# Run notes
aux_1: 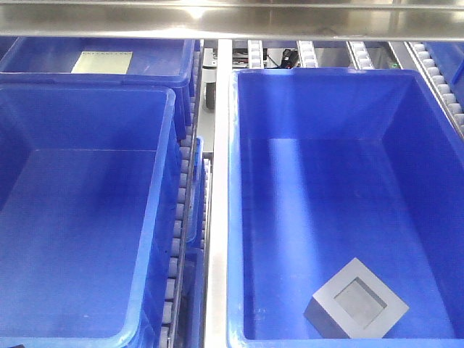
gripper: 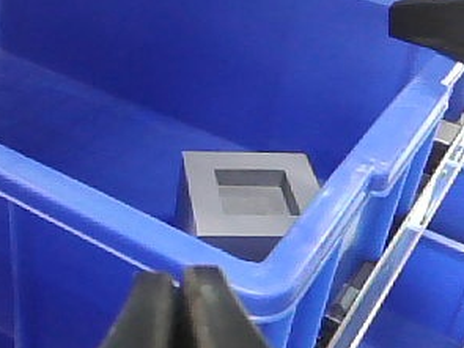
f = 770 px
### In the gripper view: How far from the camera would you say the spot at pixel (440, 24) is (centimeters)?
50.7 centimetres.

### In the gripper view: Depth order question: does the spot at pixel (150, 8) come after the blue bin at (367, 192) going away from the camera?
Yep.

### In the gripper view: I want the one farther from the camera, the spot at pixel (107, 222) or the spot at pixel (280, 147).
The spot at pixel (280, 147).

